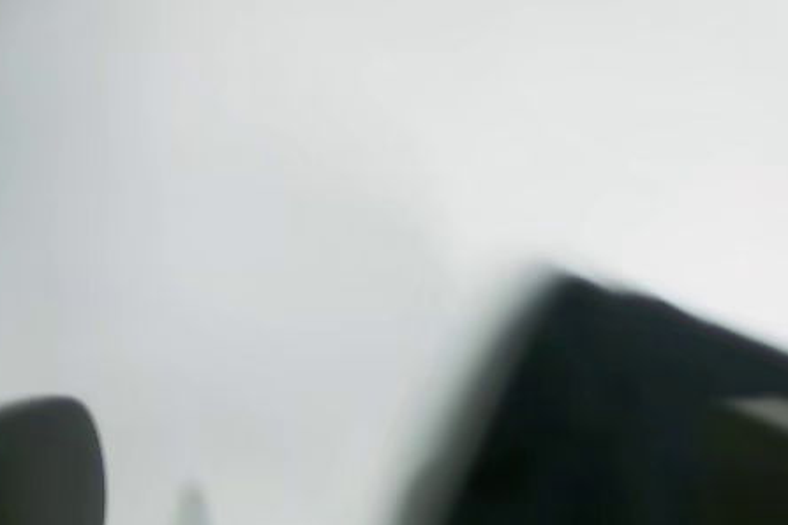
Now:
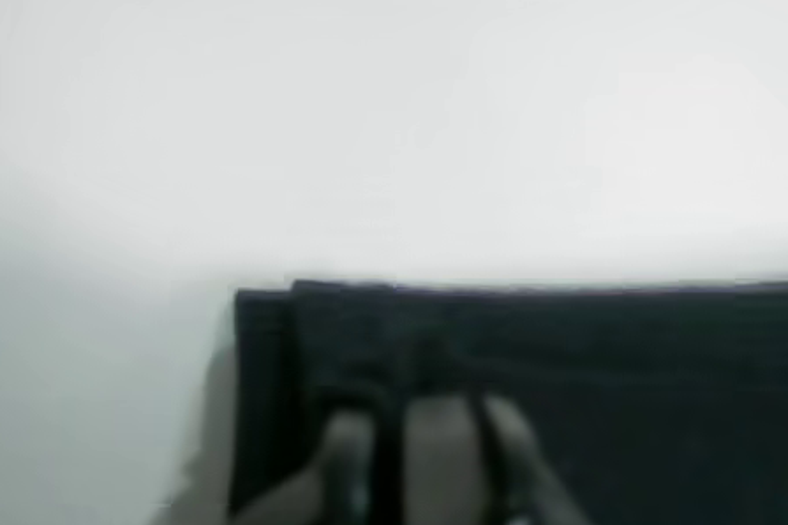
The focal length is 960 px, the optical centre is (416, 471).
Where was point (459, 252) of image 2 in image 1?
out of view
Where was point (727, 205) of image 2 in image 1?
out of view
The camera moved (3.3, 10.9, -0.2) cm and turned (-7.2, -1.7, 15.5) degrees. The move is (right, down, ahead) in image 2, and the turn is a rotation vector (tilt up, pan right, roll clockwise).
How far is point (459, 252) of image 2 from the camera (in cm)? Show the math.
In image 1: out of view, so can't triangulate
Depth: about 16.1 cm
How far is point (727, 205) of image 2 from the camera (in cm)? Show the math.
In image 1: out of view, so can't triangulate
Depth: about 15.9 cm
